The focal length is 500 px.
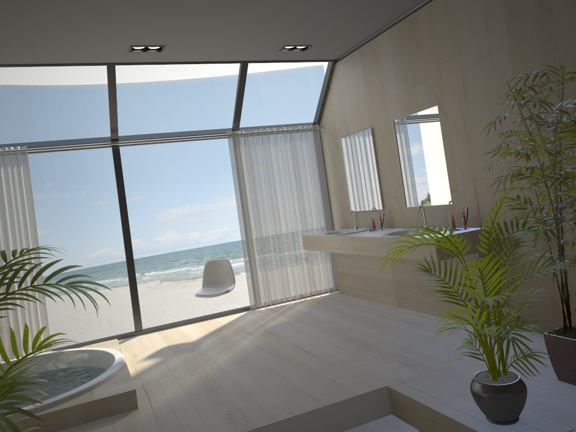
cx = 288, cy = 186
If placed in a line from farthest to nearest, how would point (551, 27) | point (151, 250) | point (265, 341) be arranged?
point (151, 250) > point (265, 341) > point (551, 27)

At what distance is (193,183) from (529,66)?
1325 cm

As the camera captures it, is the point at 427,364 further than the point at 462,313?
Yes

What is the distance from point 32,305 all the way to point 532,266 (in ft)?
14.8

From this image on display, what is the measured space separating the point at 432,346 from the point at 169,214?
12847 millimetres

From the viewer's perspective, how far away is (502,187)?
377 centimetres

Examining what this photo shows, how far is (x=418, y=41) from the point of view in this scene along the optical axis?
4.45m

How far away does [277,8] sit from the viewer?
4.03 m

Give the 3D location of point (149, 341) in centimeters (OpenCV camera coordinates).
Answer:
(-138, 155, 497)

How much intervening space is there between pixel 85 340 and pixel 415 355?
13253 mm

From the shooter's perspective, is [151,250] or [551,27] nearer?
[551,27]

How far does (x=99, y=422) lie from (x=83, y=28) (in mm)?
2849

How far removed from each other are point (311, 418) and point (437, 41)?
3119mm

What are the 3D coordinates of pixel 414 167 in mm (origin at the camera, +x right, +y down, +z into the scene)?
(1199, -177, 4705)

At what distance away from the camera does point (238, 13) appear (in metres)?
4.02

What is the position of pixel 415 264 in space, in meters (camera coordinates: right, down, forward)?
(1.19, 0.73, 4.63)

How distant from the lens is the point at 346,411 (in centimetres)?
291

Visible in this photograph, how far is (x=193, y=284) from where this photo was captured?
15630mm

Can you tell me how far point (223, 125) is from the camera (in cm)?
1611

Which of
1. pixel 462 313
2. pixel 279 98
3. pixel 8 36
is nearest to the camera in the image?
pixel 462 313

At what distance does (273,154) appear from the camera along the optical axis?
19.7 feet

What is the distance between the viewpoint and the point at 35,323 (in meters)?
4.90

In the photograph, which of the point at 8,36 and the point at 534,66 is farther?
the point at 8,36
